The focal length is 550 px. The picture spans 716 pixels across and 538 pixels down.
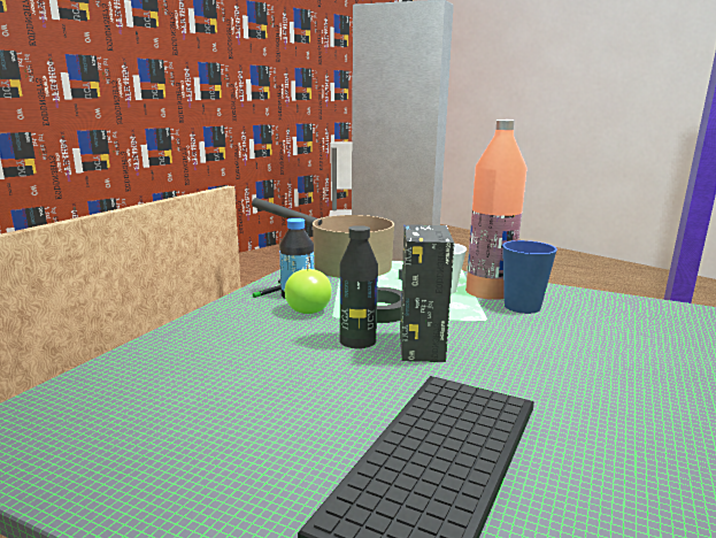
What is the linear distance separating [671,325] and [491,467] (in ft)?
1.798

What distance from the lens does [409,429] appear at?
0.574 meters

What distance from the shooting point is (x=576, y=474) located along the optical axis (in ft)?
1.740

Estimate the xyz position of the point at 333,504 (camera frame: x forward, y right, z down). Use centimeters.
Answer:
(46.5, -2.0, 20.1)

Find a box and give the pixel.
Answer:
(425, 292)

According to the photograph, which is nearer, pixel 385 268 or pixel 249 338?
pixel 249 338

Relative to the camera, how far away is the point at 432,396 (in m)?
0.638

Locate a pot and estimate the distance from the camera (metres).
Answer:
(338, 241), 1.082 metres

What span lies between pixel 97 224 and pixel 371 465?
0.763 metres

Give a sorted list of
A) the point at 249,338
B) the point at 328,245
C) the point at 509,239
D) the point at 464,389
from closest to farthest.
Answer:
the point at 464,389
the point at 249,338
the point at 509,239
the point at 328,245

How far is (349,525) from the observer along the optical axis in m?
0.441

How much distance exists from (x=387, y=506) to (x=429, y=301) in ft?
1.050

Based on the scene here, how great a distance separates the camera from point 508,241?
962 millimetres

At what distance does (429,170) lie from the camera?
7.373 feet

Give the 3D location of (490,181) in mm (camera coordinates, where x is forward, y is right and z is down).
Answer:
(941, 226, -150)

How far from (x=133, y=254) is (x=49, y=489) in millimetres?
676

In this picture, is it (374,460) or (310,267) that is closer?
(374,460)

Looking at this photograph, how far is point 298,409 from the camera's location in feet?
2.094

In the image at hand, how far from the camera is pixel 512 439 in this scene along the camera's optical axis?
56.1 cm

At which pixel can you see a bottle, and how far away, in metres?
(494, 212), 0.951 metres
